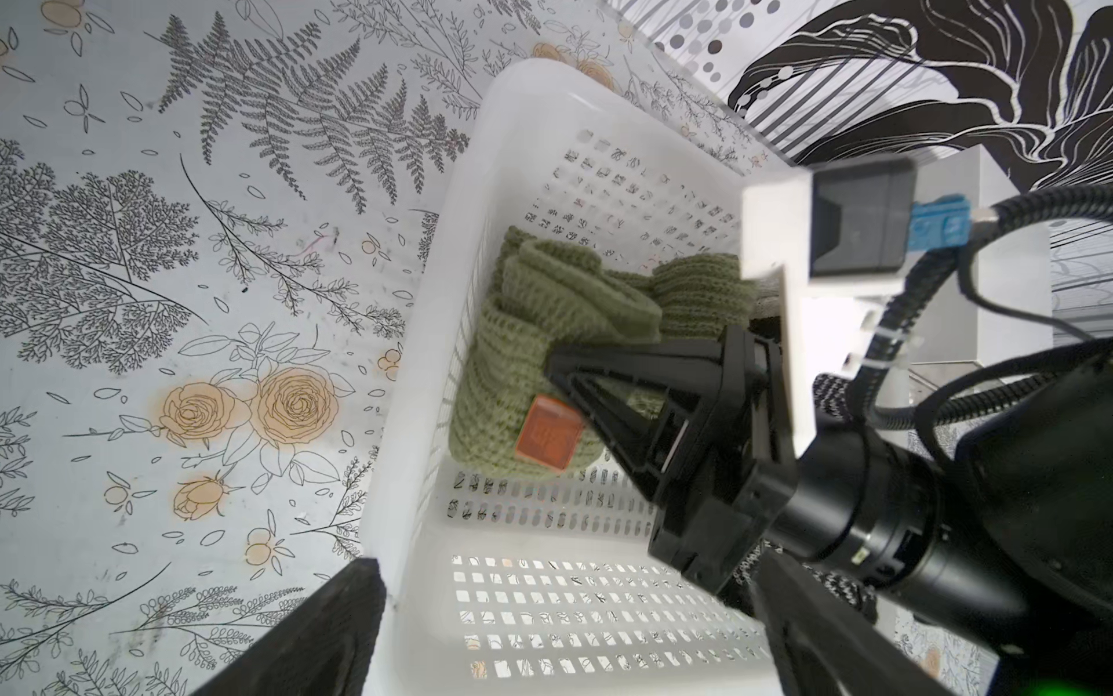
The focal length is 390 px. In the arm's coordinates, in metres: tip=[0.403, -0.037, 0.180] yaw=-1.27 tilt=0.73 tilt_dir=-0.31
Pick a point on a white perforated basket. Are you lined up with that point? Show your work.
White perforated basket: pixel (535, 600)
Where the gripper would land if lowered straight down: (437, 464)
Gap right in the picture ≈ 0.049 m
Gap up in the picture ≈ -0.069 m
Picture right, in the arm's axes = (cos(yaw), sin(yaw)) = (cos(-1.27), sin(-1.27)) = (0.296, -0.955)
Picture up, in the arm's axes = (-sin(yaw), cos(yaw)) = (0.955, 0.296)
Move = gap right × picture right + gap up × picture up = 0.049 × (0.296, -0.955) + (-0.069) × (0.955, 0.296) = (-0.051, -0.067) m
Target = tip + move = (0.403, -0.037) + (-0.051, -0.067) = (0.352, -0.104) m
Distance to move = √((-0.051)² + (-0.067)²) = 0.084 m
Lined up (within 0.02 m)? 0.084 ≥ 0.02, so no
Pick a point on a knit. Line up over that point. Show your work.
Knit: pixel (554, 300)
Where the gripper would land if lowered straight down: (437, 464)
Gap right in the picture ≈ 0.037 m
Gap up in the picture ≈ 0.084 m
Picture right, in the arm's axes = (cos(yaw), sin(yaw)) = (cos(-1.27), sin(-1.27)) = (0.296, -0.955)
Picture up, in the arm's axes = (-sin(yaw), cos(yaw)) = (0.955, 0.296)
Move = gap right × picture right + gap up × picture up = 0.037 × (0.296, -0.955) + 0.084 × (0.955, 0.296) = (0.091, -0.010) m
Target = tip + move = (0.403, -0.037) + (0.091, -0.010) = (0.494, -0.047) m
Distance to move = √(0.091² + (-0.010)²) = 0.092 m
Lined up to begin with (within 0.02 m)? 0.092 ≥ 0.02, so no
